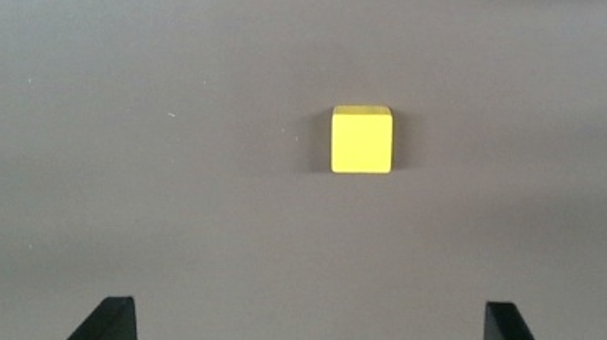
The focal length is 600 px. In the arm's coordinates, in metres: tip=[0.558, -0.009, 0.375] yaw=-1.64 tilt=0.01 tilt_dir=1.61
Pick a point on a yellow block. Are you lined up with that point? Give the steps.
Yellow block: pixel (359, 127)
Where the gripper would land: (341, 127)
Gap right in the image ≈ 0.014 m
Gap up in the image ≈ -0.001 m
Image right, in the arm's axes = (cos(yaw), sin(yaw)) = (cos(-1.64), sin(-1.64)) = (-0.069, -0.998)
Image up, in the arm's axes = (-sin(yaw), cos(yaw)) = (0.998, -0.069)
Move = gap right × image right + gap up × image up = 0.014 × (-0.069, -0.998) + (-0.001) × (0.998, -0.069) = (-0.002, -0.014) m
New position = tip + move = (0.558, -0.009) + (-0.002, -0.014) = (0.556, -0.023) m
Distance to move = √((-0.002)² + (-0.014)²) = 0.014 m
Lined up (within 0.02 m)? 0.014 < 0.02, so yes
